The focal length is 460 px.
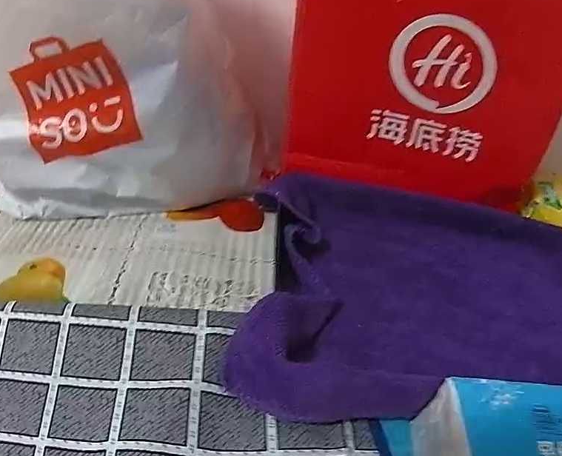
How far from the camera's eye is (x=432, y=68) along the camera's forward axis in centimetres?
33.0

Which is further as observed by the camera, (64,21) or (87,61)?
(87,61)

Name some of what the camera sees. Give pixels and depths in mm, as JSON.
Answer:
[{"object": "red paper bag", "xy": [443, 49], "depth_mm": 319}, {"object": "purple towel", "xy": [443, 295], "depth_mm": 328}, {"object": "blue tissue pack", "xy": [561, 450], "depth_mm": 164}, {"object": "white plastic bag", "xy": [73, 66], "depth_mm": 284}]

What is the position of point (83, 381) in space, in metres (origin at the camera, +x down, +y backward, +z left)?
(0.082, -0.231, 0.113)

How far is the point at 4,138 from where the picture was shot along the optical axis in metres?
0.31

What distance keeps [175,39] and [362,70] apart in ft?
0.46

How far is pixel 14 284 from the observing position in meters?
0.29

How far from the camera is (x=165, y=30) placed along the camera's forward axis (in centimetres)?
27.8

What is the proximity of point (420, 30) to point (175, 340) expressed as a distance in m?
0.28

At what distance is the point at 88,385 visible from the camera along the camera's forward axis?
229 millimetres

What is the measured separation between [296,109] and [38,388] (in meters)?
0.27

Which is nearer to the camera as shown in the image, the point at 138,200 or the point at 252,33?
the point at 138,200

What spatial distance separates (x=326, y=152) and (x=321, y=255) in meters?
0.09

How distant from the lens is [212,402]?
0.761 feet

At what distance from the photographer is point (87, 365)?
9.37 inches

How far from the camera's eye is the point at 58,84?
295 mm

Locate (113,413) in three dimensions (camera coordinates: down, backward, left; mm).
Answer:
(95, -217, 91)

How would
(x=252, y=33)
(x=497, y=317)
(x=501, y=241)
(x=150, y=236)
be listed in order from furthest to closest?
(x=252, y=33), (x=501, y=241), (x=150, y=236), (x=497, y=317)
